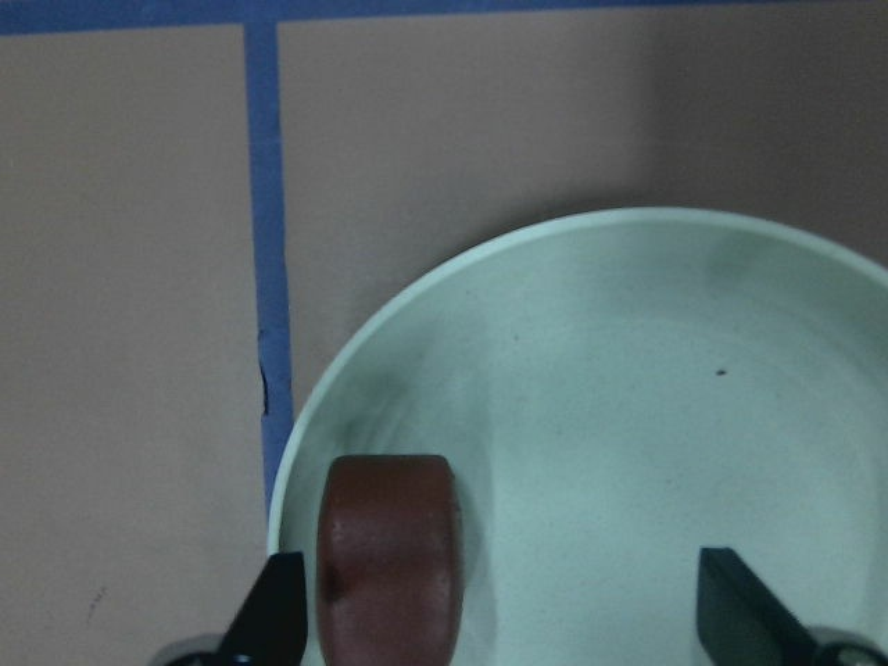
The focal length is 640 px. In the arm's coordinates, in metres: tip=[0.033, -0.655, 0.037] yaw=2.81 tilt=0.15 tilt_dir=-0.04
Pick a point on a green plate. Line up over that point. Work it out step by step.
Green plate: at (645, 385)
Going straight down, the gripper lands at: (503, 515)
Gap right in the image ≈ 0.040 m
Gap up in the image ≈ 0.040 m
Image right, in the arm's axes = (cos(yaw), sin(yaw)) = (cos(2.81), sin(2.81)) = (-0.946, 0.326)
Image up, in the arm's axes = (-sin(yaw), cos(yaw)) = (-0.326, -0.946)
Move = gap right × image right + gap up × image up = 0.040 × (-0.946, 0.326) + 0.040 × (-0.326, -0.946) = (-0.051, -0.025) m
Target = tip + move = (0.033, -0.655) + (-0.051, -0.025) = (-0.018, -0.680) m
Distance to move = √((-0.051)² + (-0.025)²) = 0.057 m
Lined up before the move (within 0.02 m)? 0.057 ≥ 0.02, so no
